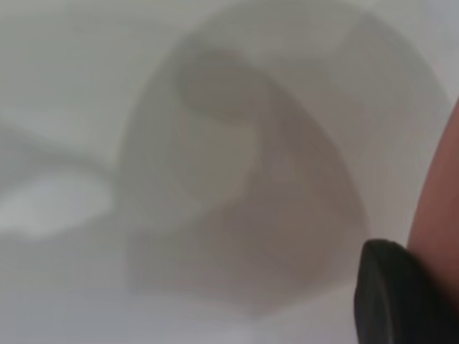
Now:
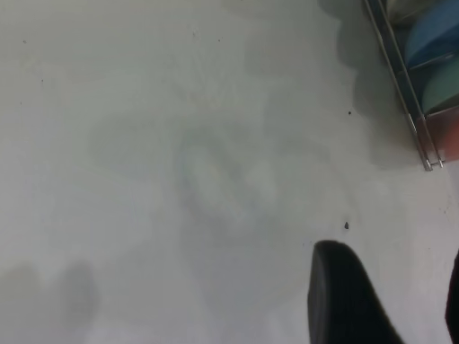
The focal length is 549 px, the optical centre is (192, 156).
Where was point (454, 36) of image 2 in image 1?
out of view
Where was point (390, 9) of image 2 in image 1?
out of view
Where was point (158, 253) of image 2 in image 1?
[353, 150]
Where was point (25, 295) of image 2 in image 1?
[238, 161]
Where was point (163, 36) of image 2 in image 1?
out of view
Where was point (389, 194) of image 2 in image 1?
out of view
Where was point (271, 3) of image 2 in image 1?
out of view
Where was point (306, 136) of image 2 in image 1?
out of view
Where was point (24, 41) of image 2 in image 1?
out of view
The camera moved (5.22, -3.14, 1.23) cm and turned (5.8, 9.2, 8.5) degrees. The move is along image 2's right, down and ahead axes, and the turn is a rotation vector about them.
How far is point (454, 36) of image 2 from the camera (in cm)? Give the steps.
Match in image 1: out of view, so can't triangulate
Depth: about 34.1 cm
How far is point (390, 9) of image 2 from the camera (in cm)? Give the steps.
Match in image 1: out of view, so can't triangulate
Depth: about 37.0 cm
